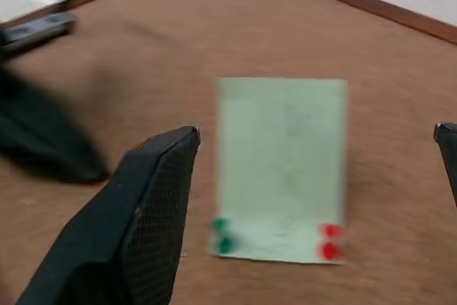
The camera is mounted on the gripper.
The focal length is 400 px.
Operator: open gripper how much for the green note at <282, 126>, in mm? Just the number.
Robot: 51
Operator: Looking at this photo, what's the depth of the green note at <282, 126>, in mm? Just the number.
Robot: 157
